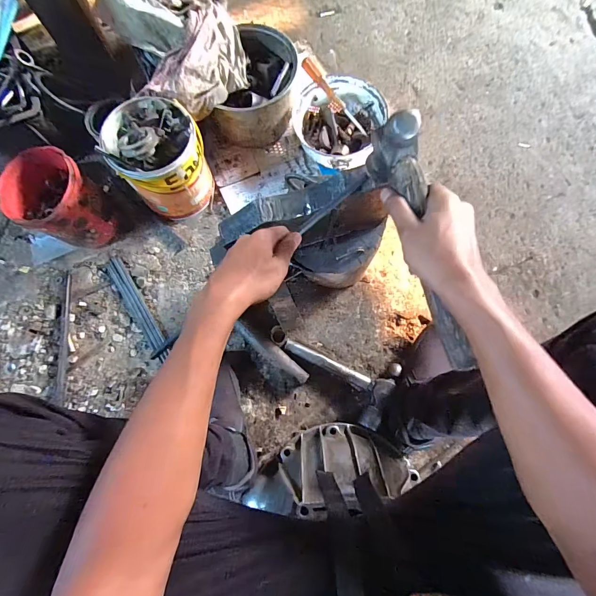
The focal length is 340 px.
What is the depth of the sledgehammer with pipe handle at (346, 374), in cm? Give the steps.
Edges: (270, 333), (393, 390)
Physical span ≈ 28.0 cm
Span in pixels = √((393 - 270)² + (390 - 333)²) = 136 px
Depth = focal length · physical span / span in pixels = 340 · 28.0 / 136 = 70.0 cm
